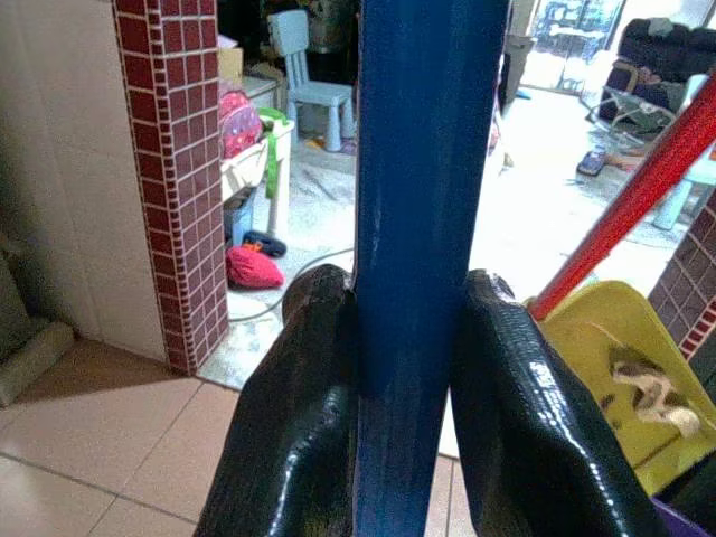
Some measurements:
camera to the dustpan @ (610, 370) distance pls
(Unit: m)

0.570m.

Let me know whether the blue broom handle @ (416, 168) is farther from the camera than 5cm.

Yep.

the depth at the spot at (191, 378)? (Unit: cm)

102.9cm.

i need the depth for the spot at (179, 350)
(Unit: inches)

39.4in.

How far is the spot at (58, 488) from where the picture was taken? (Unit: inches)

32.4in.

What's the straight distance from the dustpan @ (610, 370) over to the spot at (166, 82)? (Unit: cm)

76.7cm.

